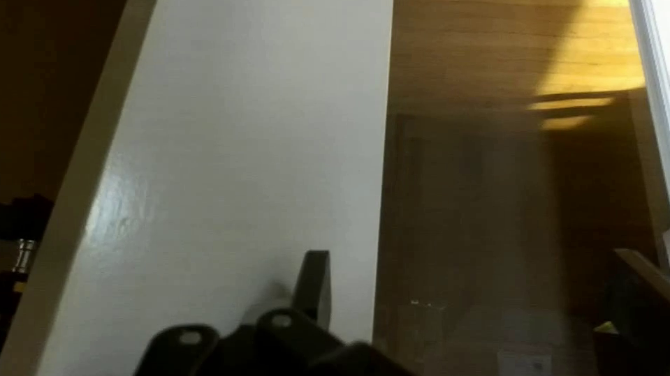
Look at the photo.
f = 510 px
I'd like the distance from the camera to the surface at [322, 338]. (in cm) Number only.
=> 11.0
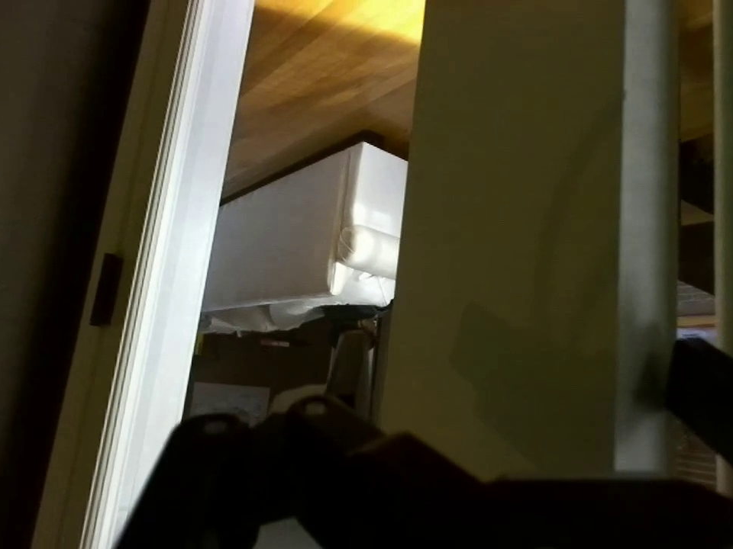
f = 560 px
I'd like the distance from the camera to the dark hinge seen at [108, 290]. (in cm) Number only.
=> 85.3
